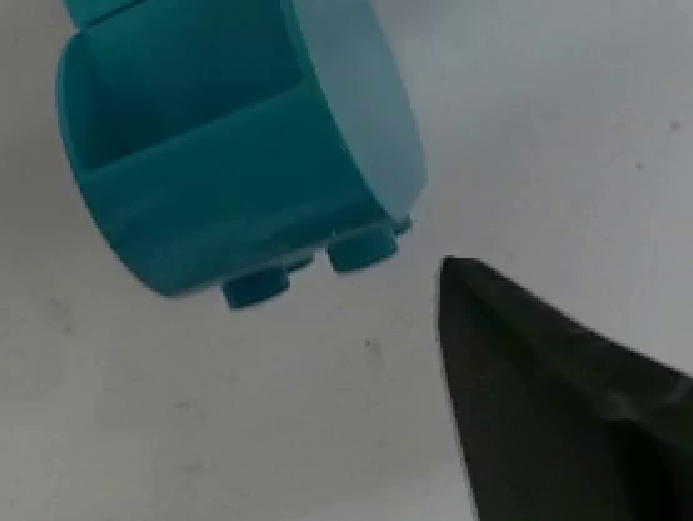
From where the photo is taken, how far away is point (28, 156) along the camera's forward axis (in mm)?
174

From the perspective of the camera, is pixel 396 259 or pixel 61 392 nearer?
pixel 396 259

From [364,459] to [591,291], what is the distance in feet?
0.208

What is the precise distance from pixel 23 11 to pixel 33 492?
12.3cm

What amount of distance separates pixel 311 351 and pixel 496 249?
1.71 inches

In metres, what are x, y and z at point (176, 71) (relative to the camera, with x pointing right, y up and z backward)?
(-0.021, 0.023, -0.115)

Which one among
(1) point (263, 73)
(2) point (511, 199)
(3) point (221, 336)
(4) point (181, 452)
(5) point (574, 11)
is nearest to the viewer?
(1) point (263, 73)

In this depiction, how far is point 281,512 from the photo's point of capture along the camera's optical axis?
23.2 cm

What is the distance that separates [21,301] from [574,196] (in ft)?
0.359

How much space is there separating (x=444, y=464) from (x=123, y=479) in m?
0.073

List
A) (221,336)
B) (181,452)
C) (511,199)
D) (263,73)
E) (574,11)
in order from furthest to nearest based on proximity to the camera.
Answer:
(181,452), (221,336), (511,199), (574,11), (263,73)

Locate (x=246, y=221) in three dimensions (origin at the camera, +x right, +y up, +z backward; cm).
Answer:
(-1.2, 0.5, -11.3)

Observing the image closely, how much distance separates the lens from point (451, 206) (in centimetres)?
18.0

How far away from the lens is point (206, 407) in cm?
21.2

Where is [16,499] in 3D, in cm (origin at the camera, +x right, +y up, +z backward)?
(-7.9, -5.7, -23.2)

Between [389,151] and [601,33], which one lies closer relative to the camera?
[389,151]

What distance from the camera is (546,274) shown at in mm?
190

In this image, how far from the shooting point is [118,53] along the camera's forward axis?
119mm

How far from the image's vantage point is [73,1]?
0.121 meters

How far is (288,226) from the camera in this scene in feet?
0.376

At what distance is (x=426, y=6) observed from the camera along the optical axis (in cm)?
15.7

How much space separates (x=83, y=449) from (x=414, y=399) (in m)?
0.075
